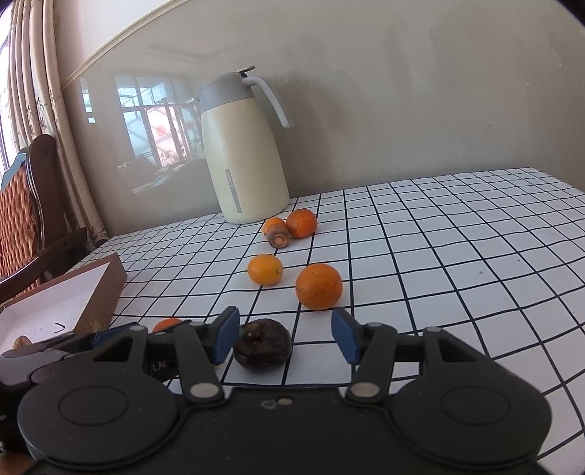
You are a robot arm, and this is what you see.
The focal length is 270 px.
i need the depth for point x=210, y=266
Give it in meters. 0.367
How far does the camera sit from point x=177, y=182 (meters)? 0.629
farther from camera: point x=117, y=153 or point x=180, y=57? point x=117, y=153
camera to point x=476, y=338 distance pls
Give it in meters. 0.151
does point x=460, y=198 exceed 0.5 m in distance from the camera No.
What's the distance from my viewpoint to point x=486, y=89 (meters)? 0.393
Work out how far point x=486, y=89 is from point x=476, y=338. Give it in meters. 0.559
